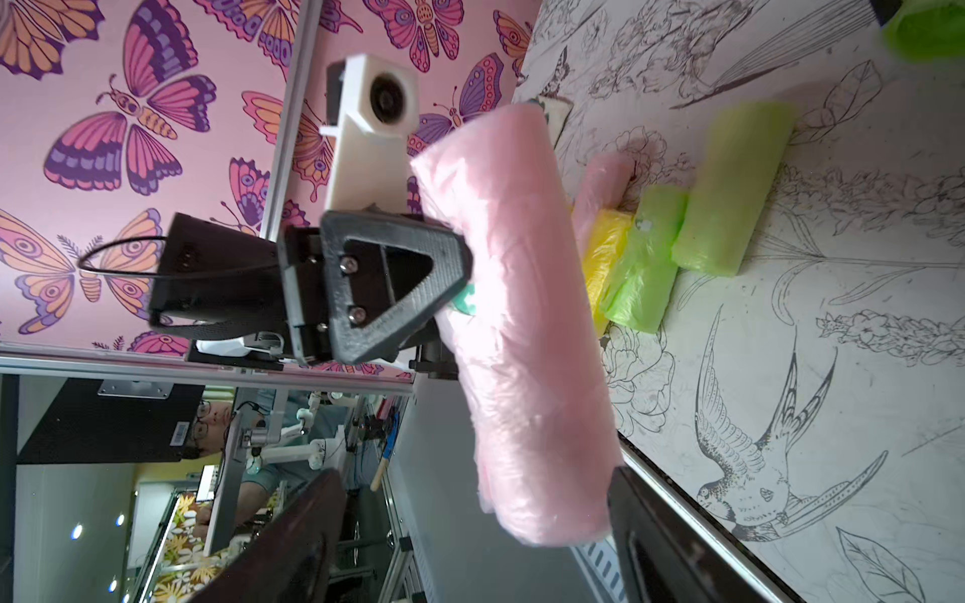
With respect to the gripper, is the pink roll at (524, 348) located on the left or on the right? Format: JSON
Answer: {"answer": "right"}
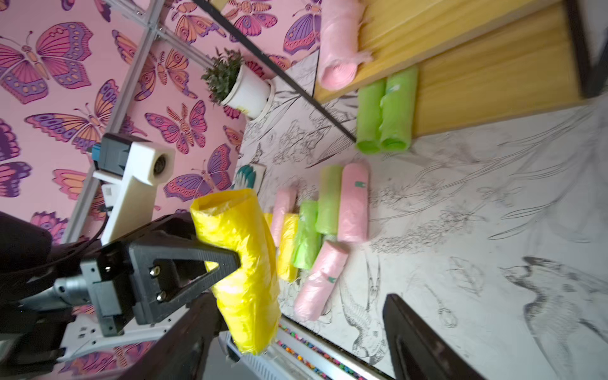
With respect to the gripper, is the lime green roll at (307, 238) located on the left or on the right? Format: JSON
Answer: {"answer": "right"}
